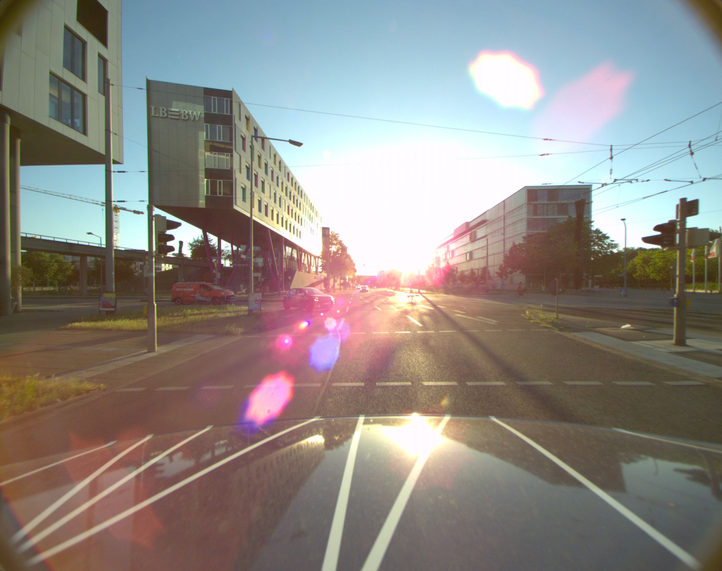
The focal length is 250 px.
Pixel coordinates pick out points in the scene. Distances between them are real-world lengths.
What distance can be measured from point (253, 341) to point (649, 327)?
12.9 metres

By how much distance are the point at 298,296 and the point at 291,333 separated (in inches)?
263

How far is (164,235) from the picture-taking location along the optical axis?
6048 millimetres

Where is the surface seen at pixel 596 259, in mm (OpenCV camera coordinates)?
(47979, -5931, 51984)

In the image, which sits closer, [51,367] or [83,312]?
[51,367]

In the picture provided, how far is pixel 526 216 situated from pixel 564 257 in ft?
86.0

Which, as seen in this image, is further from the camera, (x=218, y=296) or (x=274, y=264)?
(x=274, y=264)

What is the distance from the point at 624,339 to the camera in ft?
22.1

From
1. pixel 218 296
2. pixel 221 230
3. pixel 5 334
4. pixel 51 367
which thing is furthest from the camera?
pixel 221 230

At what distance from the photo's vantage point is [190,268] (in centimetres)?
6543

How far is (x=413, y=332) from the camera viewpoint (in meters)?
8.26

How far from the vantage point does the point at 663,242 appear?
18.3 ft

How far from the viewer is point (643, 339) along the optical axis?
6.71 metres

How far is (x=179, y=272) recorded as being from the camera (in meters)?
64.7

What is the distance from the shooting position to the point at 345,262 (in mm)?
53193

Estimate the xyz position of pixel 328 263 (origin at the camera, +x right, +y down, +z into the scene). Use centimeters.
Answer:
(-709, -503, 5245)

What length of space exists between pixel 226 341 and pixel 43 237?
42.6 meters

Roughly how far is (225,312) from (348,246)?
43397mm

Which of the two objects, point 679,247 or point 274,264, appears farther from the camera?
point 274,264

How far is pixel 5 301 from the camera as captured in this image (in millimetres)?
13090

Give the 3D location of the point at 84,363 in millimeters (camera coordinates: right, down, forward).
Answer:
(-5990, 1616, 5464)

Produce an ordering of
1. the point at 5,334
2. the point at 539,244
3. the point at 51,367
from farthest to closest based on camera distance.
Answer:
the point at 539,244 > the point at 5,334 > the point at 51,367

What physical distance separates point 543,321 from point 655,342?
2986 millimetres
